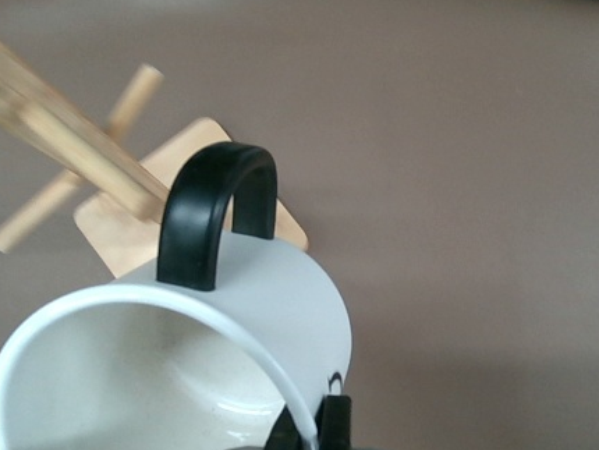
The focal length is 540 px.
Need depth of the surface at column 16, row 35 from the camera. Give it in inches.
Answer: 22.4 in, roughly.
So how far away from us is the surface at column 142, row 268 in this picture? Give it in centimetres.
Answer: 16.3 cm or so.
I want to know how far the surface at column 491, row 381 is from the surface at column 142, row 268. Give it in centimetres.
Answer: I'd say 40.9 cm.
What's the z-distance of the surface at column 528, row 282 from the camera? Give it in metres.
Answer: The camera is 0.495 m from the surface at column 528, row 282.
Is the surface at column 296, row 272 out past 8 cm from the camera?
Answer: yes
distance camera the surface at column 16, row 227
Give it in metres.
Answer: Close to 0.290 m.
